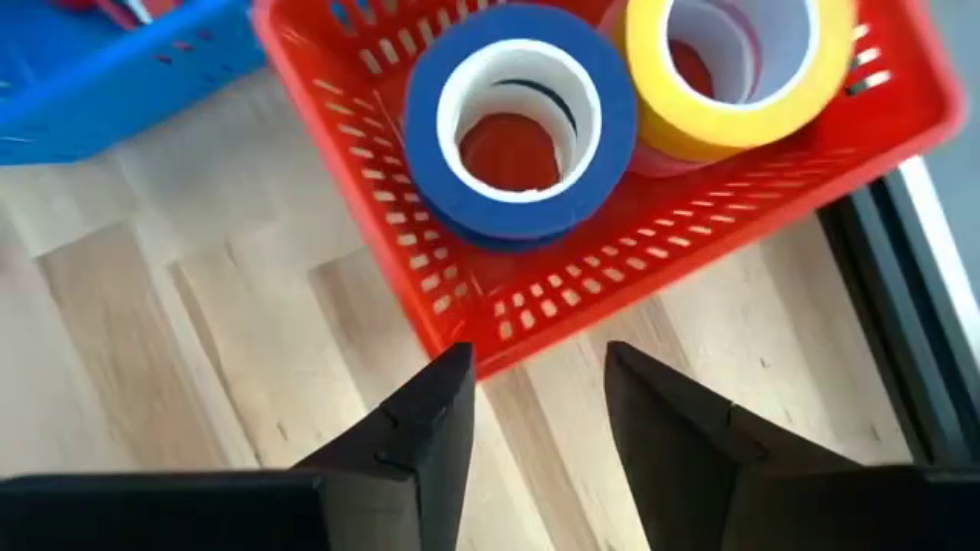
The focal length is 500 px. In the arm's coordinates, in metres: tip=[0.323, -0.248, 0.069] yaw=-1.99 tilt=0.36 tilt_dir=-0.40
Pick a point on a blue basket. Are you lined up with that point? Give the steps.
Blue basket: pixel (97, 78)
Where the gripper would land: (540, 346)
Gap right in the picture ≈ -0.114 m
Gap up in the picture ≈ 0.070 m
Picture right, in the arm's axes = (cos(yaw), sin(yaw)) = (cos(-1.99), sin(-1.99)) = (-0.407, -0.913)
Picture up, in the arm's axes = (-sin(yaw), cos(yaw)) = (0.913, -0.407)
Move = gap right * picture right + gap up * picture up = -0.114 * (-0.407, -0.913) + 0.070 * (0.913, -0.407) = (0.110, 0.076) m
Goal = tip + move = (0.323, -0.248) + (0.110, 0.076) = (0.433, -0.172) m
Length of the move = sqrt(0.110^2 + 0.076^2) = 0.134 m
Lined up (within 0.02 m)? 0.134 >= 0.02, so no
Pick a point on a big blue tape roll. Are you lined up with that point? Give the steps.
Big blue tape roll: pixel (522, 61)
Where the gripper would land: (540, 346)
Gap right in the picture ≈ -0.005 m
Gap up in the picture ≈ 0.078 m
Picture right, in the arm's axes = (cos(yaw), sin(yaw)) = (cos(-1.99), sin(-1.99)) = (-0.407, -0.913)
Picture up, in the arm's axes = (-sin(yaw), cos(yaw)) = (0.913, -0.407)
Move = gap right * picture right + gap up * picture up = -0.005 * (-0.407, -0.913) + 0.078 * (0.913, -0.407) = (0.073, -0.027) m
Goal = tip + move = (0.323, -0.248) + (0.073, -0.027) = (0.396, -0.275) m
Length of the move = sqrt(0.073^2 + (-0.027)^2) = 0.078 m
Lined up (within 0.02 m)? 0.078 >= 0.02, so no
